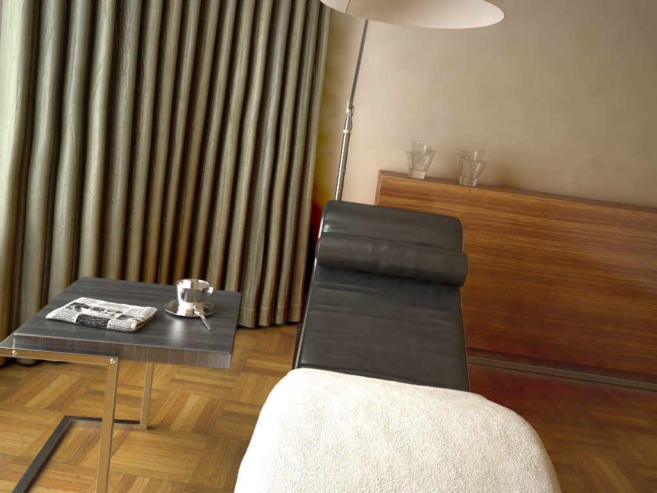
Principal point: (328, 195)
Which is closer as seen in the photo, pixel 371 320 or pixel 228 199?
pixel 371 320

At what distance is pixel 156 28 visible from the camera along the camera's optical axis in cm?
234

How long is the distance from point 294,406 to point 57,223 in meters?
1.47

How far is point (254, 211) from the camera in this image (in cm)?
290

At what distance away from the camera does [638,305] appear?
9.29 feet

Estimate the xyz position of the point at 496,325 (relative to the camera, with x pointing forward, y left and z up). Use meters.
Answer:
(2.88, -0.85, -0.66)

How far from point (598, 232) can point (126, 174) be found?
2.24 meters

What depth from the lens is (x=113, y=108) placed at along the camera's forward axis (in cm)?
231

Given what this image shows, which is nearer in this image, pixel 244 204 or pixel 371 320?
pixel 371 320

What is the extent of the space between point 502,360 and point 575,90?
153 cm

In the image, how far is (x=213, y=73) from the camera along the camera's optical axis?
2656 mm

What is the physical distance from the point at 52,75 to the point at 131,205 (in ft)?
2.01

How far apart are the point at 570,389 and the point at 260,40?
7.42 feet

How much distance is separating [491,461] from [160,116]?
1900 mm

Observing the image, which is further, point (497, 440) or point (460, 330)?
point (460, 330)

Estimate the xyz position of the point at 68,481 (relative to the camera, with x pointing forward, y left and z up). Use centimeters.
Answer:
(163, 75, -82)

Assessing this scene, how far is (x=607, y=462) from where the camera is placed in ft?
7.00

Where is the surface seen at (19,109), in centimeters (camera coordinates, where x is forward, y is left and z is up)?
(206, 112, 31)

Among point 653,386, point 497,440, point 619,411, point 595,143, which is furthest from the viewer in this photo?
point 595,143

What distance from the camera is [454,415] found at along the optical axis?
125 centimetres

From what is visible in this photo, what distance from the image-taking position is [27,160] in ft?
7.17

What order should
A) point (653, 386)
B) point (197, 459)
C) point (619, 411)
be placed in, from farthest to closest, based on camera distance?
point (653, 386) → point (619, 411) → point (197, 459)

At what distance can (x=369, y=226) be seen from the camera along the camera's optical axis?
7.42 feet
